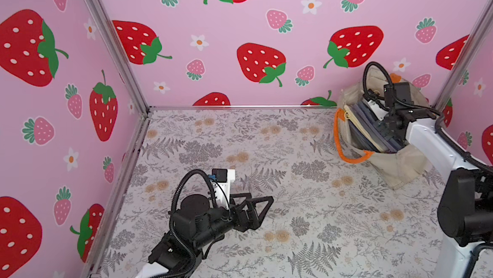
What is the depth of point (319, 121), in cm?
120.2
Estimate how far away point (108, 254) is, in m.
0.876
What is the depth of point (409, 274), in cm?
83.9
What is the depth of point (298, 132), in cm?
116.6
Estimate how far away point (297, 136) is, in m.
1.147
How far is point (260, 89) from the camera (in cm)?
120.3
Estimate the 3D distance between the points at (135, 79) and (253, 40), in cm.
47.2
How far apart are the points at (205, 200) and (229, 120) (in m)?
0.615
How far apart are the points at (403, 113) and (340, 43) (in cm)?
43.4
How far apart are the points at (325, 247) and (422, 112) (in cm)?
45.5
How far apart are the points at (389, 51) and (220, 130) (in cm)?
67.2
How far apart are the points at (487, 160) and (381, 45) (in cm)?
50.5
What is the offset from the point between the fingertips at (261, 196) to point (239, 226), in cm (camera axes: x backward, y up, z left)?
8.0, -5.3, 4.6
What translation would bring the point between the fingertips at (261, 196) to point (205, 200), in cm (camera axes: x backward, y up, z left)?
14.9, 2.0, 10.6
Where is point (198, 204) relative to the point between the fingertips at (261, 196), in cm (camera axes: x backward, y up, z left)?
16.0, 1.3, 11.7
